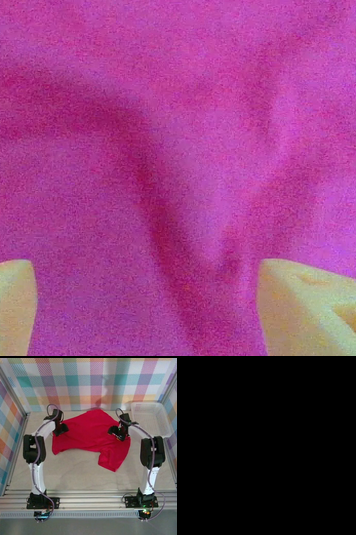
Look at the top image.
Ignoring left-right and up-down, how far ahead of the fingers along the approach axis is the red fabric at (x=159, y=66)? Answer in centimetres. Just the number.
6.9
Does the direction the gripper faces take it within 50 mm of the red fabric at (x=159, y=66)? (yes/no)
Yes.
